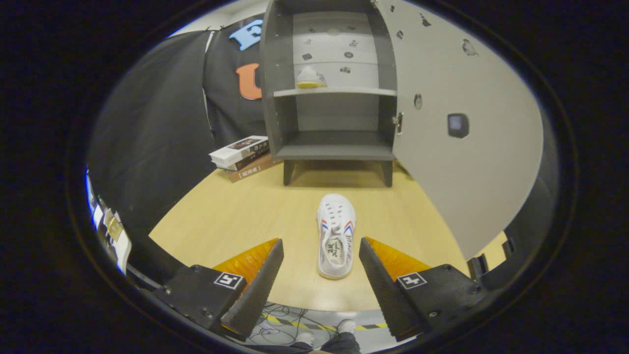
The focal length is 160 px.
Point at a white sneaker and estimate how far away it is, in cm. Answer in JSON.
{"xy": [336, 236], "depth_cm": 27.6}
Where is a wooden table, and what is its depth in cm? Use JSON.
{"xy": [231, 217], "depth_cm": 40.1}
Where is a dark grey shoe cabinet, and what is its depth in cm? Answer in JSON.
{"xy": [334, 88], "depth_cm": 36.4}
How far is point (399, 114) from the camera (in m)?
0.359
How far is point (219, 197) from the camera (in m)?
0.487
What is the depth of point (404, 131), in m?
0.348
